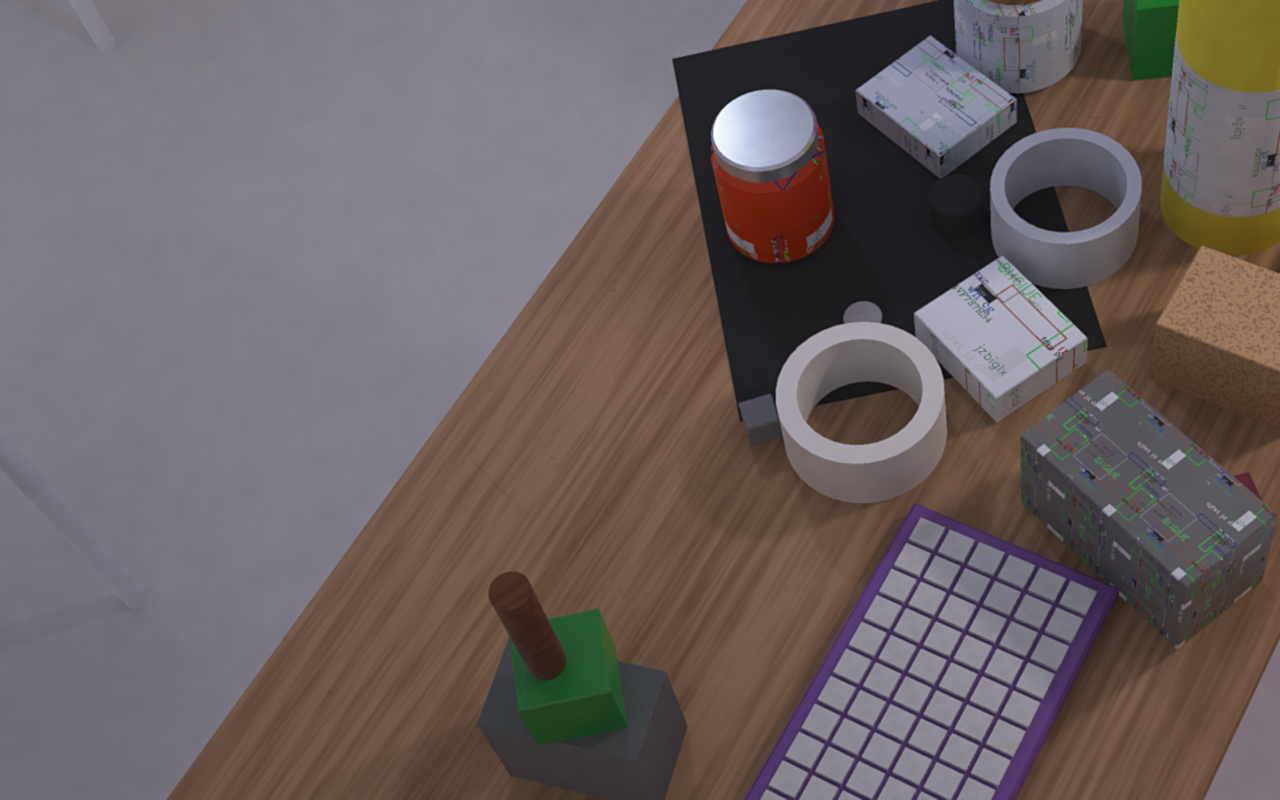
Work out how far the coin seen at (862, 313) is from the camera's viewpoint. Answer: ~119.4 cm
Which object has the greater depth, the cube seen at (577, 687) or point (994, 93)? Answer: Point (994, 93)
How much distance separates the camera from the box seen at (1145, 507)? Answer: ~100.1 cm
